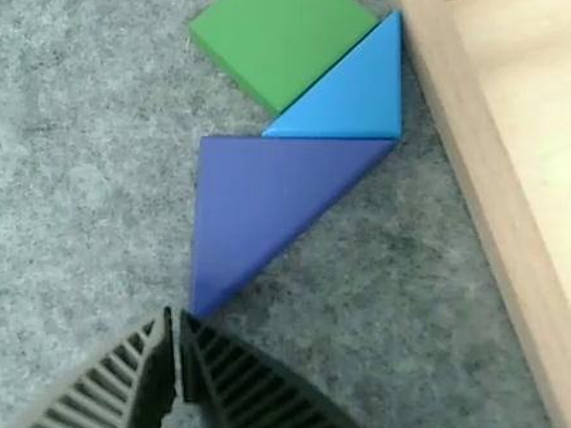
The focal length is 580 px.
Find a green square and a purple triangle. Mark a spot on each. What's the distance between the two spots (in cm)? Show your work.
Green square: at (284, 23), depth ≈ 14.9 cm
Purple triangle: at (264, 188), depth ≈ 14.0 cm
Offset across the image ≈ 4.3 cm
Depth offset = 14.9 − 14.0 = 0.9 cm
Total distance = √(offset across the image² + depth offset²) = √(4.3² + 0.9²) = 4.4 cm
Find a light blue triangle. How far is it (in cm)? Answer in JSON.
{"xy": [353, 103], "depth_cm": 14.2}
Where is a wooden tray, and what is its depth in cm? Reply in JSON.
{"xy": [527, 21], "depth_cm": 14.8}
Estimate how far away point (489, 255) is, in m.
0.134
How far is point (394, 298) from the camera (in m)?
0.139
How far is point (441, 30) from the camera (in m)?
0.142
